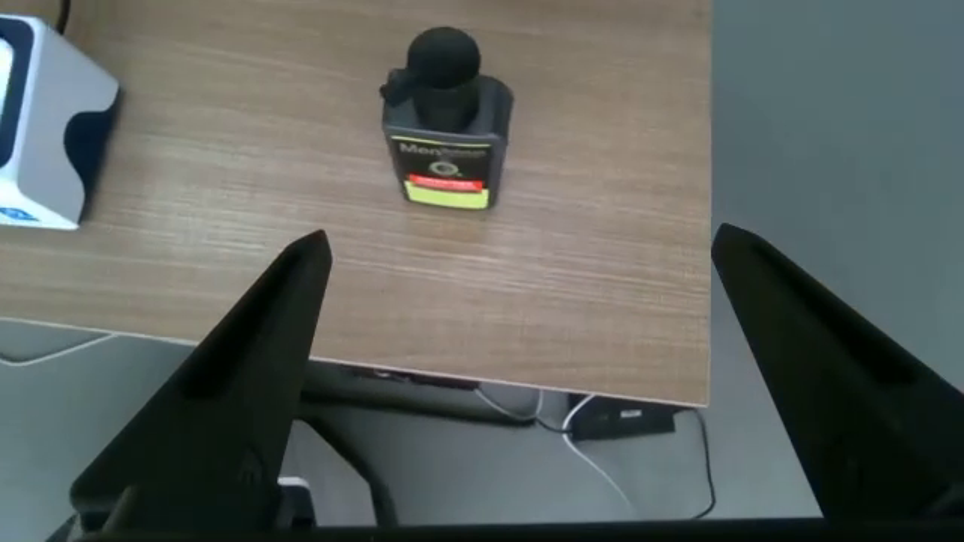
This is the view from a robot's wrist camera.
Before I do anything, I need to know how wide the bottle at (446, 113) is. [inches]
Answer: Roughly 2.4 in.
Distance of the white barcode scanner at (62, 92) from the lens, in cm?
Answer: Roughly 29.5 cm.
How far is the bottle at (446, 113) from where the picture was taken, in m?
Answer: Roughly 0.225 m.
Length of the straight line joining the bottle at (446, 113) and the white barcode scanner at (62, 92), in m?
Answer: Roughly 0.250 m.
